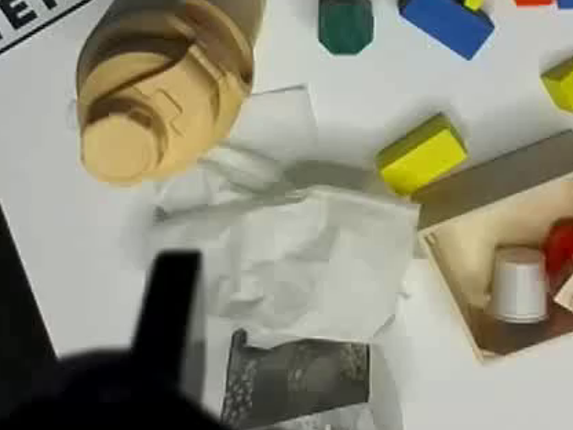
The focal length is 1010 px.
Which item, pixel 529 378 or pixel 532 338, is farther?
pixel 529 378

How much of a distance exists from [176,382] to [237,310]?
2.038 feet

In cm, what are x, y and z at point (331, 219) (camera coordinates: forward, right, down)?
(72.5, 3.2, 0.3)

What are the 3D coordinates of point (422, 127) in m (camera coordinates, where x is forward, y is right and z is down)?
(0.744, 0.100, -0.065)

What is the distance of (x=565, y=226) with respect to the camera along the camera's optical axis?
764mm

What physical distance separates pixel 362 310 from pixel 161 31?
1.043 feet

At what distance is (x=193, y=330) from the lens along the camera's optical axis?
13.6 cm

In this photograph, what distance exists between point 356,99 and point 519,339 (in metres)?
0.221

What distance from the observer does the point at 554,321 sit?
77.0 cm

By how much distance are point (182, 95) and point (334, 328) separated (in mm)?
309

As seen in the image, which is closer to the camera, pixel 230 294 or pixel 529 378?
pixel 230 294

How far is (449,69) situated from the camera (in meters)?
0.729

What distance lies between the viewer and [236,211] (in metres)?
0.740

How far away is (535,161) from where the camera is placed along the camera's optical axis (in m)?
0.738

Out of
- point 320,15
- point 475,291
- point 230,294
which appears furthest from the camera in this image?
point 475,291

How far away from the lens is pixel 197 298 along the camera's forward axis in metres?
0.147

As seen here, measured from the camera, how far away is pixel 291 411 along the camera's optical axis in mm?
727

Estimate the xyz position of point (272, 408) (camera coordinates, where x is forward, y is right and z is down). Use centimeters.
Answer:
(73.5, -1.1, 13.9)

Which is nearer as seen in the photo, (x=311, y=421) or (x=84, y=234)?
(x=311, y=421)

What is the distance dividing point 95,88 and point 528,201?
39.4 centimetres

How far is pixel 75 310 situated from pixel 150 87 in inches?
16.00

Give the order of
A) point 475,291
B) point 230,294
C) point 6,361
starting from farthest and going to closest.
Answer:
point 6,361 → point 475,291 → point 230,294

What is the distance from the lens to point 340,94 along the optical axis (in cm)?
74.2
